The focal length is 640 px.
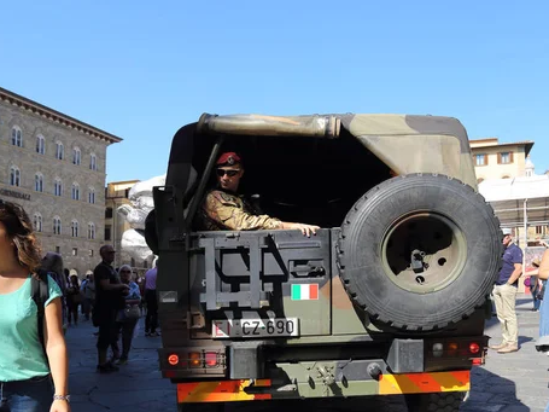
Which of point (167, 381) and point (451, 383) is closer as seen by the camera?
point (451, 383)

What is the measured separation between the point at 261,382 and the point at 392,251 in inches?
47.4

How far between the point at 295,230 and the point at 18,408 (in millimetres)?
2028

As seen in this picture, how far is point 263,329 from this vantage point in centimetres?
414

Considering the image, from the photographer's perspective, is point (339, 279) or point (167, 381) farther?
point (167, 381)

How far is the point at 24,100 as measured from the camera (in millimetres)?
58586

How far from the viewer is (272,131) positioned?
4300 millimetres

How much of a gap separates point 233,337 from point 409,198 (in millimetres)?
1435

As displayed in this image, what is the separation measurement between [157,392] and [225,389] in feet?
10.0

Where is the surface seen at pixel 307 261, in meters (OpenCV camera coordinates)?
(0.21, 0.37, 4.21)

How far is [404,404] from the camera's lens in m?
6.04

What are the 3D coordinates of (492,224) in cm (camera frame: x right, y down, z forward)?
(133, 11, 385)

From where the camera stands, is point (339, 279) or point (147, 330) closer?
point (339, 279)

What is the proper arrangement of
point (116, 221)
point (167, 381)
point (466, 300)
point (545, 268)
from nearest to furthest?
point (466, 300) < point (545, 268) < point (167, 381) < point (116, 221)

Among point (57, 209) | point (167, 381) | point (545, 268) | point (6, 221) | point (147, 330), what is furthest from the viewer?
point (57, 209)

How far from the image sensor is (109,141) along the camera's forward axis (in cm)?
7242

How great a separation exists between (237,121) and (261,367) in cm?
163

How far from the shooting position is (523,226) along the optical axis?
30763 mm

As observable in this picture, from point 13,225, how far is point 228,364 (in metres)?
1.75

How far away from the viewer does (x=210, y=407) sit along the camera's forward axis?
4.42 m

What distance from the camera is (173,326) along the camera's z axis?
4164mm

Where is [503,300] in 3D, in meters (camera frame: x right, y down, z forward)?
(3.26, 1.34, 9.00)

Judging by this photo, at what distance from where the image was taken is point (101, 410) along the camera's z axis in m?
6.19
